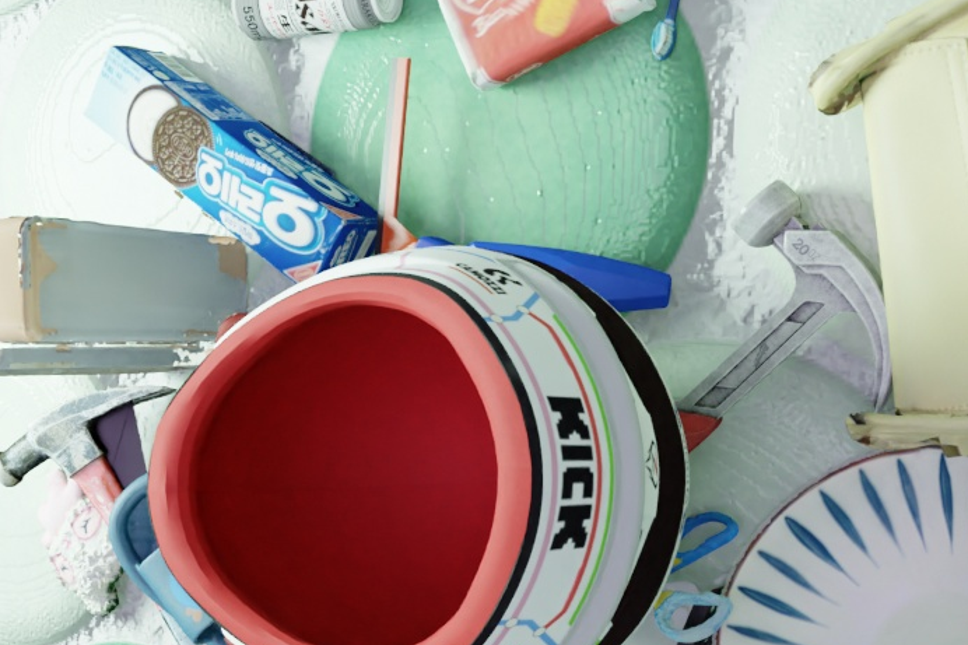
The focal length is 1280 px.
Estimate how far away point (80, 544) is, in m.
0.950
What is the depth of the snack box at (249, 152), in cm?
85.5
